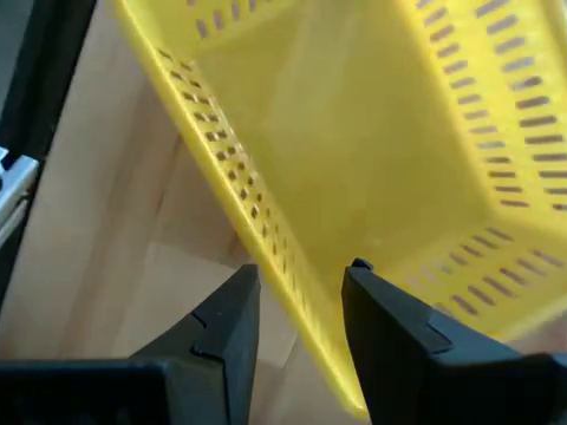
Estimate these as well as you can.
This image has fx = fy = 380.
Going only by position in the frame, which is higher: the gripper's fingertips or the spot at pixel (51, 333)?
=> the gripper's fingertips
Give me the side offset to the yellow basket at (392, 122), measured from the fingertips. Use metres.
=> right by 0.046 m
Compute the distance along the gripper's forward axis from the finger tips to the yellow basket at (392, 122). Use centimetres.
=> 7.8 cm
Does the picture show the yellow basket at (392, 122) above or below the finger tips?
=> above
